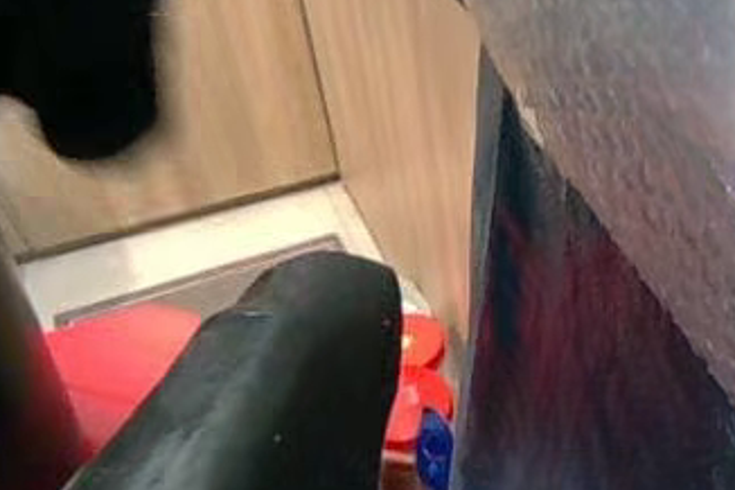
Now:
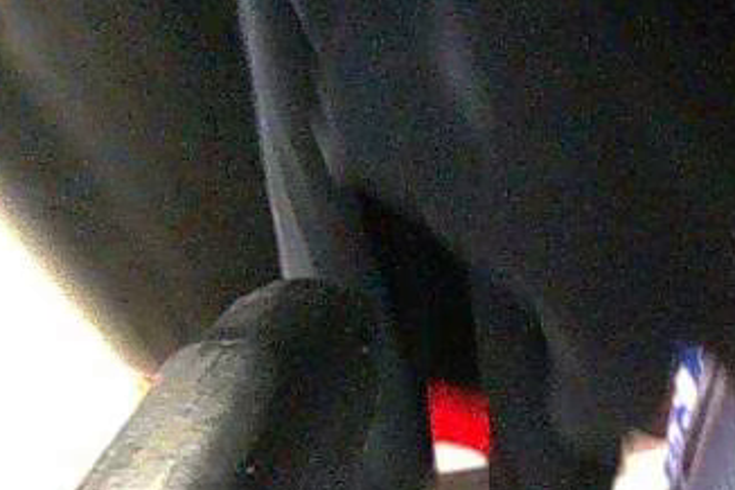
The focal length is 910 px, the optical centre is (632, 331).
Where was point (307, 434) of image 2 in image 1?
on the gripper
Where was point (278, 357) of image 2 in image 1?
on the gripper
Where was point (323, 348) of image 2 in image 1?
on the gripper
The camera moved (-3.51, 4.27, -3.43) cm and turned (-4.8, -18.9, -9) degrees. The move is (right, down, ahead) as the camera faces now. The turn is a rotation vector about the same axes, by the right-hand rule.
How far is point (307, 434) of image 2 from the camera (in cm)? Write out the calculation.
Match in image 1: it moves with the camera, so can't triangulate
Depth by eye ≈ 7.2 cm
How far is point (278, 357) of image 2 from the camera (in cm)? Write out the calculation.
Match in image 1: it moves with the camera, so can't triangulate
Depth by eye ≈ 7.2 cm
